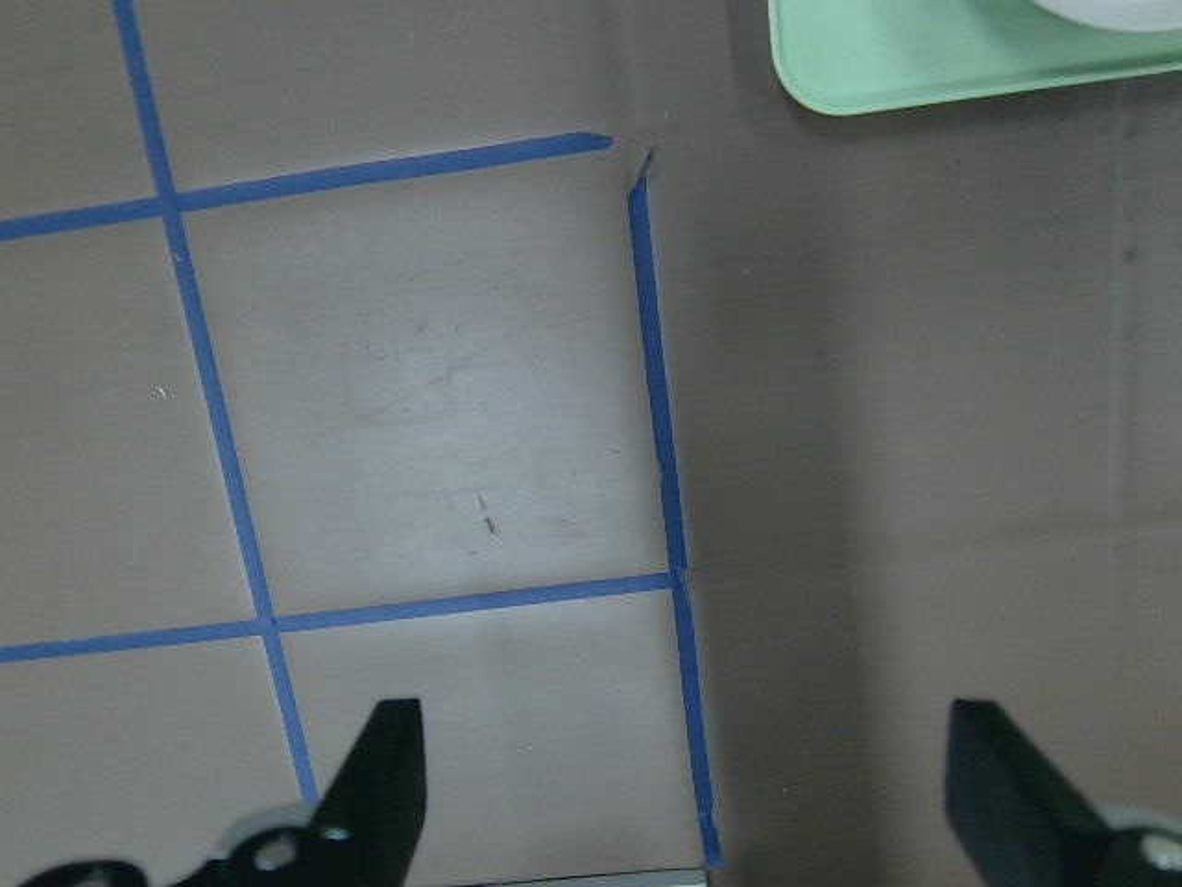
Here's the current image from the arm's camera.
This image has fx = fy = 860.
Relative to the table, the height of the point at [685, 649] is 0.0 cm.
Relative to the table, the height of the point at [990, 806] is 35.4 cm.
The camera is 45.8 cm above the table.
